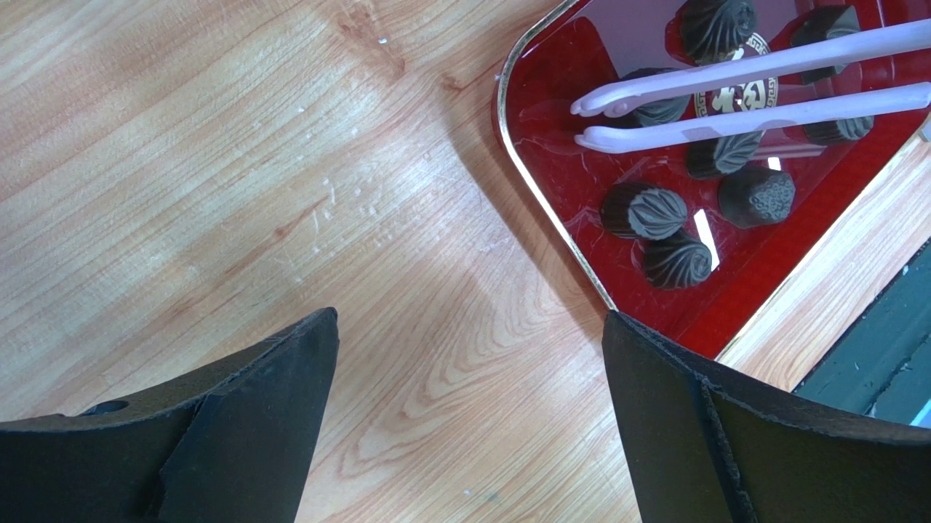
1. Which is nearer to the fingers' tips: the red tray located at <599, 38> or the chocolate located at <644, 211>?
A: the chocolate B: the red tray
A
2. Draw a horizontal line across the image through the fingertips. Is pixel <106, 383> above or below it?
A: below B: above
A
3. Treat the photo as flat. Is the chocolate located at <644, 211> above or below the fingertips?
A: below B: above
B
